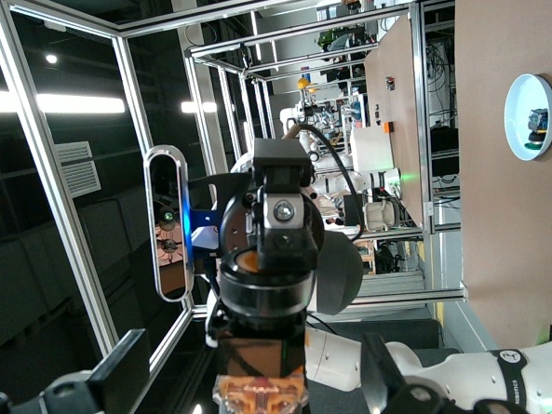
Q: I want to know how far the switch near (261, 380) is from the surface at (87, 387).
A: 5.8 cm.
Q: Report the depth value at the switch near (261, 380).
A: 13.2 cm.
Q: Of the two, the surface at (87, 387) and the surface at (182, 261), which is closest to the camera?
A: The surface at (87, 387).
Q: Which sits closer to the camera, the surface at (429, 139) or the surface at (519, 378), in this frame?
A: The surface at (519, 378).
